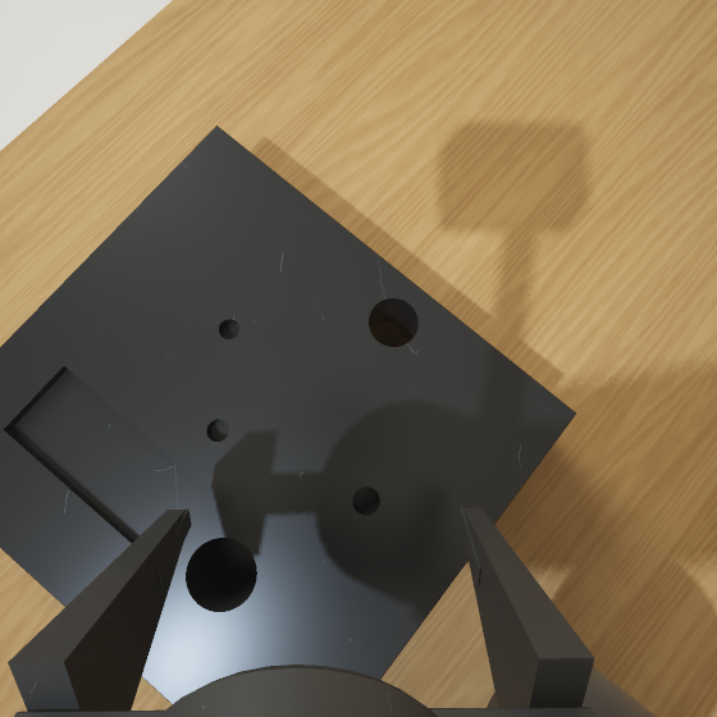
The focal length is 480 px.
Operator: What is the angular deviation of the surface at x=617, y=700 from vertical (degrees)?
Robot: Around 3 degrees
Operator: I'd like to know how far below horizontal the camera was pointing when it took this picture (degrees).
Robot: Around 81 degrees
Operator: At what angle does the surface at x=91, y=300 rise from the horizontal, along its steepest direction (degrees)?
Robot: Around 0 degrees
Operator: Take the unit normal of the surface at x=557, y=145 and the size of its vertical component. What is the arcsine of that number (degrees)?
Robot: Around 90 degrees
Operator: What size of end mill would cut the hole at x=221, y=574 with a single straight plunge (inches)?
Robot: Around 1 inch
